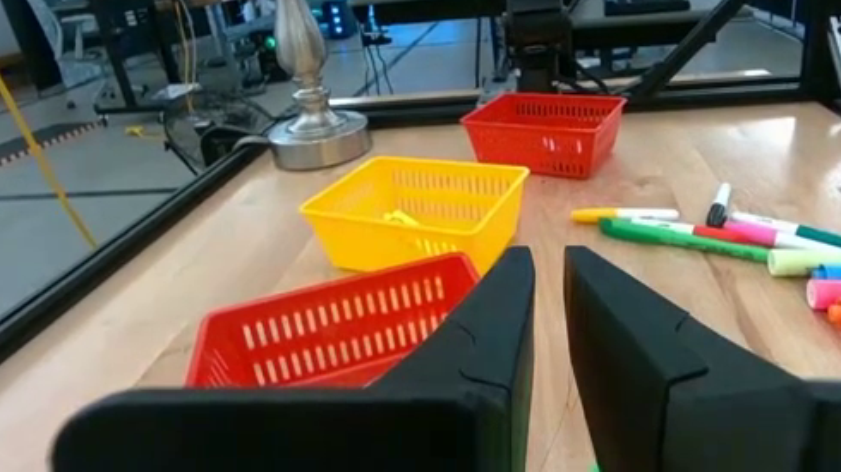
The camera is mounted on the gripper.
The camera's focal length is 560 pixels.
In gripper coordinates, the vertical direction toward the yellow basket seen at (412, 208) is down.
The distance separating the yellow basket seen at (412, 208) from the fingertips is 41.4 cm.
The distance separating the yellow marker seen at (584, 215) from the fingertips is 38.2 cm.
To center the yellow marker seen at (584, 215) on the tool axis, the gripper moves 7.2 cm to the right and 14.8 cm down.
